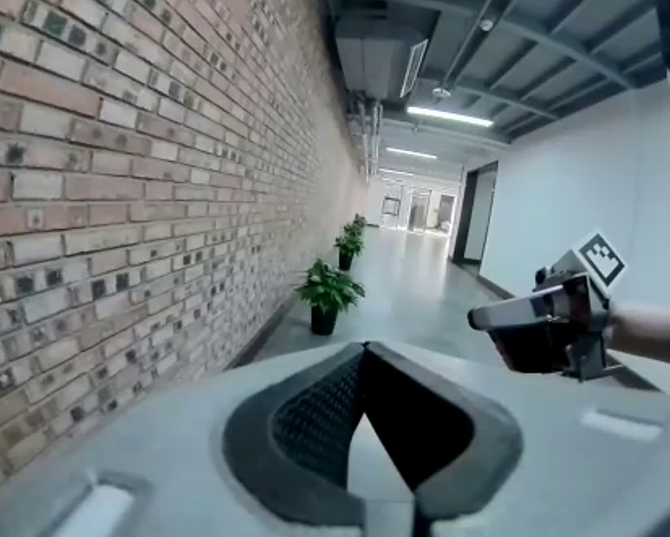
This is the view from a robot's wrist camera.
Operator: depth of the surface at 541,55
[A] 2.68 m
[B] 5.57 m
[C] 1.29 m
Robot: [C] 1.29 m
Operator: What's the z-distance of the surface at 263,286 from the camera?
[A] 1.04 m
[B] 1.70 m
[C] 4.55 m
[D] 2.78 m
Robot: [B] 1.70 m
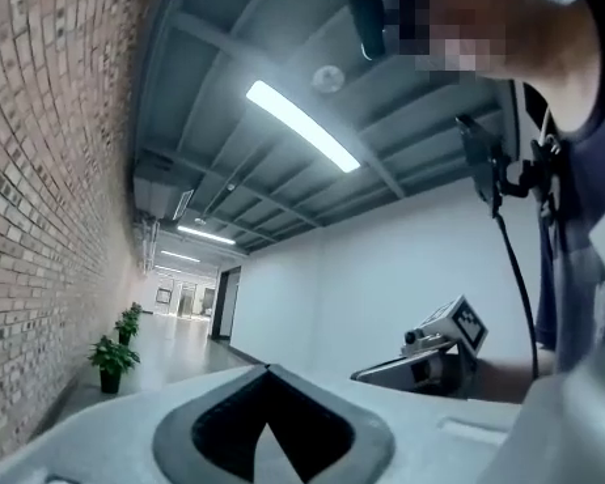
Operator: depth of the surface at 135,294
[A] 4.66 m
[B] 2.18 m
[C] 3.18 m
Robot: [C] 3.18 m
Operator: What's the z-distance of the surface at 439,213 from the camera?
[A] 2.29 m
[B] 5.91 m
[C] 3.68 m
[D] 1.43 m
Robot: [A] 2.29 m
